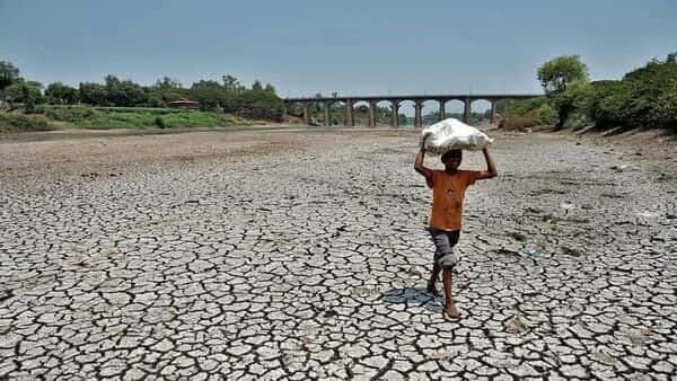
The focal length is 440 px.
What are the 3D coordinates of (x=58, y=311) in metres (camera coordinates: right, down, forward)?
(-2.52, 1.09, 4.00)

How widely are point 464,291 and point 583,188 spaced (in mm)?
7337

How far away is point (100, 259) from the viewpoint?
5332 mm

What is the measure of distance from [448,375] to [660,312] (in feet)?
7.37

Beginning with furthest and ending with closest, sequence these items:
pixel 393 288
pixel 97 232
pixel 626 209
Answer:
pixel 626 209 → pixel 97 232 → pixel 393 288

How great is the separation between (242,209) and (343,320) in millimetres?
4734

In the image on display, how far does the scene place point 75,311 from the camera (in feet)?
13.1

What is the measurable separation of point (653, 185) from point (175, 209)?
10.3 m

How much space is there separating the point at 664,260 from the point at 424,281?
2934 mm

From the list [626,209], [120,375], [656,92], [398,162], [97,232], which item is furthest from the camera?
[656,92]

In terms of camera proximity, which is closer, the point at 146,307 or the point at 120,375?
the point at 120,375

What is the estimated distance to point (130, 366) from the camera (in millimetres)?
3143

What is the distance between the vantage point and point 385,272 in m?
4.93

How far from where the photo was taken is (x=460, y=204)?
11.8ft

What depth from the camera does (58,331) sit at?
3645 mm

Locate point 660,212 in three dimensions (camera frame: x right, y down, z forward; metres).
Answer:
(5.44, 0.37, 7.50)

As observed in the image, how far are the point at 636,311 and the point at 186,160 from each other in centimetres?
1565

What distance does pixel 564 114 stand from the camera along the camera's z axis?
39.0 m

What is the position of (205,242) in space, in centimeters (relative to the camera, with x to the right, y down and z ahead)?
(-179, 71, 601)

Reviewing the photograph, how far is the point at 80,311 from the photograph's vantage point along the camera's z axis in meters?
3.99

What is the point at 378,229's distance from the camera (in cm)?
669

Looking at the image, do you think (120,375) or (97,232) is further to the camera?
(97,232)

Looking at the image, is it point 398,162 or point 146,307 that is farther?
point 398,162
